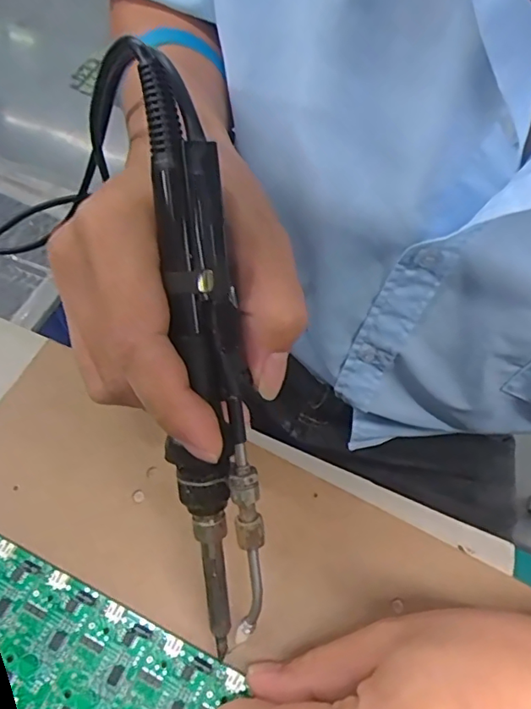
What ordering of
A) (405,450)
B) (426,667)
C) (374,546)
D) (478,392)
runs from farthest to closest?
(405,450)
(478,392)
(374,546)
(426,667)

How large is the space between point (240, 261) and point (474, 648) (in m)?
0.147

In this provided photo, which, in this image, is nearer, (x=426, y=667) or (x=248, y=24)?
(x=426, y=667)

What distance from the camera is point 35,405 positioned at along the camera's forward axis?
0.873 ft

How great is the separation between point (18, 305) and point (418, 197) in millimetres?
744

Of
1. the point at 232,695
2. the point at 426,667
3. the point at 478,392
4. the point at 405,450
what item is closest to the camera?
the point at 426,667

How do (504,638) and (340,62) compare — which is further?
(340,62)

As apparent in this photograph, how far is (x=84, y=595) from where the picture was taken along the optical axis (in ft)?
0.742

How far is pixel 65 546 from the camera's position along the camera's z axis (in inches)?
9.53

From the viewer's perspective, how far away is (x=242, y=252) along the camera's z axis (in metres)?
0.189

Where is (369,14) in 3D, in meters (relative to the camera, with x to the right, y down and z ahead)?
(0.042, -0.138, 0.215)

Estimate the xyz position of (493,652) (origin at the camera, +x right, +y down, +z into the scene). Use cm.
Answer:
(7.1, 9.3, 16.5)

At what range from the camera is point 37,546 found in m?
0.240

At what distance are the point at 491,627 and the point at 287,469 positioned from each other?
0.112 meters

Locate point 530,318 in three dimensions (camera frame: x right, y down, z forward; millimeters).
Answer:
(142, -19, 284)

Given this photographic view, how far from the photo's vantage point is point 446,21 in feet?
0.679

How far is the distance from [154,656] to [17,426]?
0.410 feet

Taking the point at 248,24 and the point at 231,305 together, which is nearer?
the point at 231,305

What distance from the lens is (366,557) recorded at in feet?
0.814

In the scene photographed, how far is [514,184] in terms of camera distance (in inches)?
8.35

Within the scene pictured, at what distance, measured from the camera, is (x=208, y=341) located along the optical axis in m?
0.181

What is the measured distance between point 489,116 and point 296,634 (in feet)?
0.781

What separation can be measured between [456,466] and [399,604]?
0.868 ft
